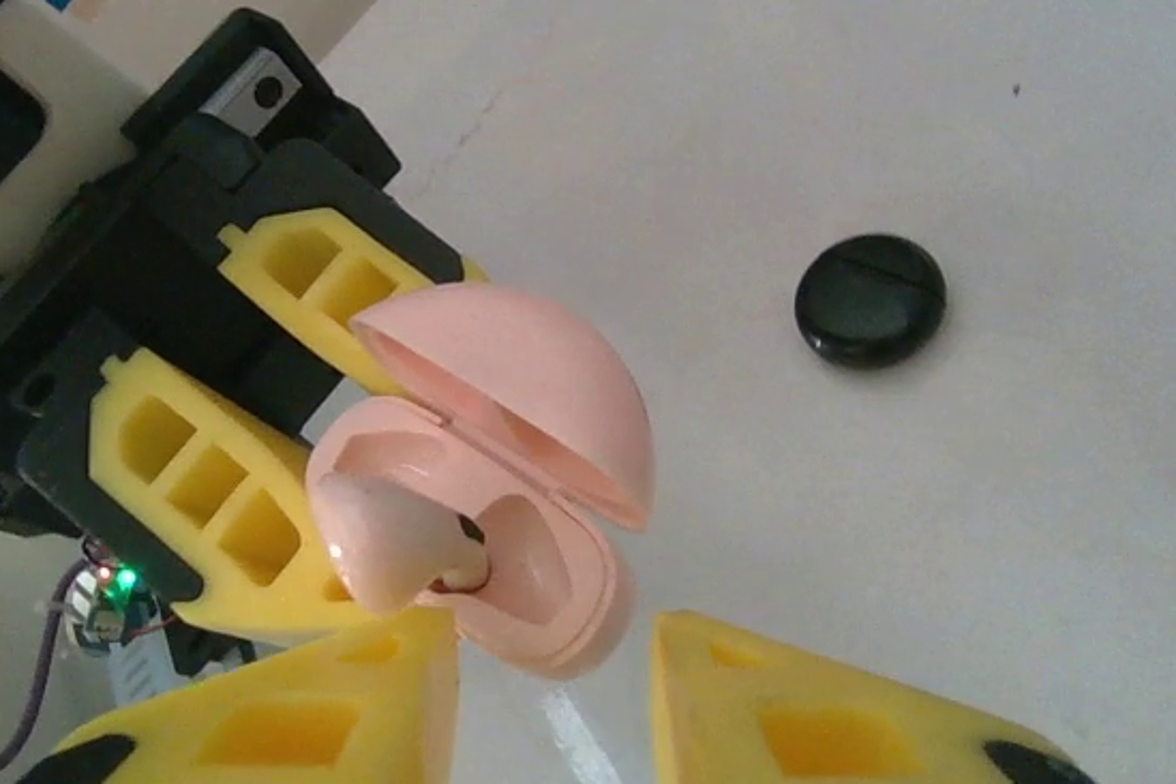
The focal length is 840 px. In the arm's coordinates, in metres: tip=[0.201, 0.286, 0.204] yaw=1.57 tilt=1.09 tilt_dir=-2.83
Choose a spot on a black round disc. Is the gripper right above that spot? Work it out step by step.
Black round disc: at (868, 303)
Going straight down, the gripper lands at: (578, 656)
Gap right in the picture: about 0.021 m
Gap up in the picture: about 0.138 m
Picture right, in the arm's axes = (cos(yaw), sin(yaw)) = (cos(1.57), sin(1.57)) = (0.001, 1.000)
Picture up, in the arm's axes = (-sin(yaw), cos(yaw)) = (-1.000, 0.001)
Move = gap right * picture right + gap up * picture up = 0.021 * (0.001, 1.000) + 0.138 * (-1.000, 0.001) = (-0.138, 0.021) m
Target = tip + move = (0.201, 0.286) + (-0.138, 0.021) = (0.063, 0.307) m
Length of the move = sqrt((-0.138)^2 + 0.021^2) = 0.140 m
Lined up (within 0.02 m)? 0.140 >= 0.02, so no
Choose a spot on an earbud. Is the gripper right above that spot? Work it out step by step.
Earbud: at (386, 543)
Going straight down, the gripper lands at: (578, 656)
Gap right in the picture: about -0.011 m
Gap up in the picture: about 0.009 m
Picture right, in the arm's axes = (cos(yaw), sin(yaw)) = (cos(1.57), sin(1.57)) = (0.001, 1.000)
Picture up, in the arm's axes = (-sin(yaw), cos(yaw)) = (-1.000, 0.001)
Move = gap right * picture right + gap up * picture up = -0.011 * (0.001, 1.000) + 0.009 * (-1.000, 0.001) = (-0.009, -0.011) m
Target = tip + move = (0.201, 0.286) + (-0.009, -0.011) = (0.192, 0.275) m
Length of the move = sqrt((-0.009)^2 + (-0.011)^2) = 0.014 m
Lined up (within 0.02 m)? 0.014 < 0.02, so yes
